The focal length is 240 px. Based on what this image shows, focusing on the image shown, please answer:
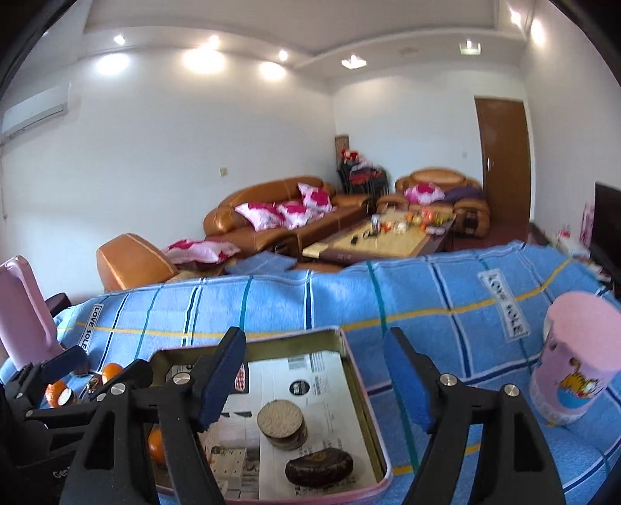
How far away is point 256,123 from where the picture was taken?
263.4 cm

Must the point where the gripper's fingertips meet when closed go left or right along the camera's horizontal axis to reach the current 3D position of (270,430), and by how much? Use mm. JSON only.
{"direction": "left", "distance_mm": 31}

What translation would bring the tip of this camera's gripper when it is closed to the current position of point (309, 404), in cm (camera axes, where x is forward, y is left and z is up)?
(5.5, 0.4, -8.3)

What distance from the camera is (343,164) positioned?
3.655m

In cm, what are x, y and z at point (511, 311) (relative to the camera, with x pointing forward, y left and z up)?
(19.5, -22.2, -4.9)

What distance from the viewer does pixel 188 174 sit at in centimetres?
209.1

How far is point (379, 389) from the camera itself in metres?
0.185

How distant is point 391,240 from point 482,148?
2975mm

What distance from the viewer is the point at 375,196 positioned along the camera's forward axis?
11.395ft

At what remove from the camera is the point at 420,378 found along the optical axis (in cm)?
7.2

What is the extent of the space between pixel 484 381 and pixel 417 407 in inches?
6.39

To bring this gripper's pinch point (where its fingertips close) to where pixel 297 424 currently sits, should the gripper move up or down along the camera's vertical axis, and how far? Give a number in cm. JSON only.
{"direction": "down", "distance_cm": 7.2}

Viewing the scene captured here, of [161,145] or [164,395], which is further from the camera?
[161,145]

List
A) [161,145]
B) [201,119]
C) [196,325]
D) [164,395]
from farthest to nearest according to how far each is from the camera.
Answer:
[201,119] > [161,145] > [196,325] > [164,395]

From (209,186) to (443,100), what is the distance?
3.708 meters

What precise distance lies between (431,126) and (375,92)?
1170 mm

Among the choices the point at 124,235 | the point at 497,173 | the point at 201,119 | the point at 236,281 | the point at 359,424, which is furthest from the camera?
the point at 497,173

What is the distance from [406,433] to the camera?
5.50 inches

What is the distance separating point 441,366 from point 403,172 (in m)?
4.066

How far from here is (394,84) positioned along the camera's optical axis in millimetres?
3038

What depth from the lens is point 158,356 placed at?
200mm

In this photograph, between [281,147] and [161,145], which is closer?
[161,145]

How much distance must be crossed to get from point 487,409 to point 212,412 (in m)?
0.093

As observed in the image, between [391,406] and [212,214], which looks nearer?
[391,406]

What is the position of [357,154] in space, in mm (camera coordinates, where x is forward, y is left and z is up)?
(3670, -746, 1921)

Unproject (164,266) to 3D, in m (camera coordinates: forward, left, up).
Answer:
(0.940, 0.678, 0.005)

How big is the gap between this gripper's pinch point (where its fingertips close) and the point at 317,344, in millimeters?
102
